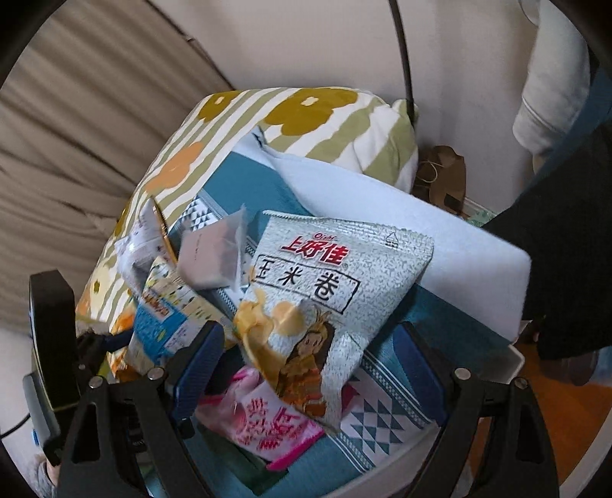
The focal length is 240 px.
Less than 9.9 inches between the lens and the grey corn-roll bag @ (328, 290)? yes
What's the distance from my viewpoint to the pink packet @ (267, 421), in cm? 13.2 centimeters
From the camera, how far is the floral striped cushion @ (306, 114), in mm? 547 millimeters
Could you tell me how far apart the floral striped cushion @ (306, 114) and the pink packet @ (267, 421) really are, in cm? 65.3 centimeters
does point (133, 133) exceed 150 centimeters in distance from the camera no
